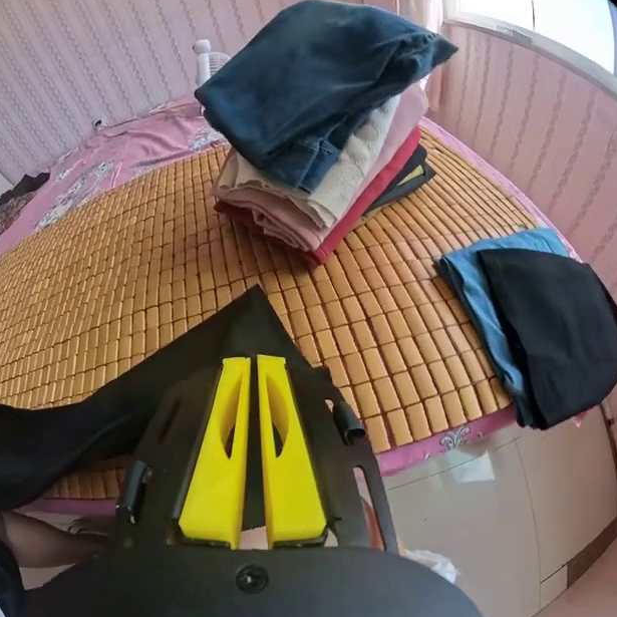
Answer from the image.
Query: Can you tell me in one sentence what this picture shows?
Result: A black gripper with yellow jaws is held over a bed covered with a tan tiled mat, with folded clothes stacked on it and a dark garment lying near the gripper.
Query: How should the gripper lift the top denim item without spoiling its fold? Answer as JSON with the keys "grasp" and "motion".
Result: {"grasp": "pinch all the folded layers together at one edge", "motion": "lift slowly and keep it level so the fold stays closed and the items below don't slide"}
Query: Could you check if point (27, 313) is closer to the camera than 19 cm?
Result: No.
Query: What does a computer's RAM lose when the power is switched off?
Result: The data stored in it
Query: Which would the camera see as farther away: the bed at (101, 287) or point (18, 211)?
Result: Point (18, 211) is further away.
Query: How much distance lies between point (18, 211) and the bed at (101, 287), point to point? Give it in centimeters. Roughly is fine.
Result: Estimated: 114 cm.
